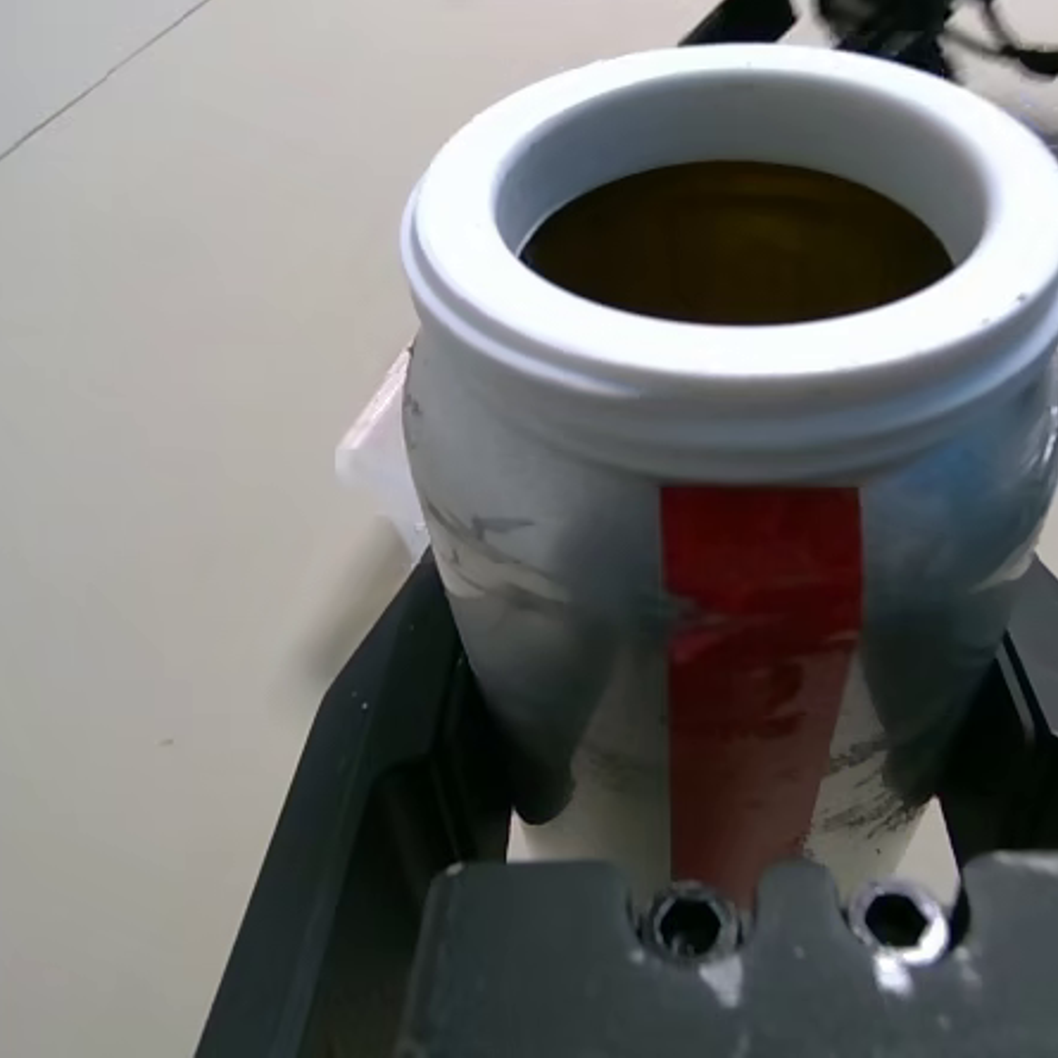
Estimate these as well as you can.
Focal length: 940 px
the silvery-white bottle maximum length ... 7.7 centimetres
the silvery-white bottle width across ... 4.9 centimetres
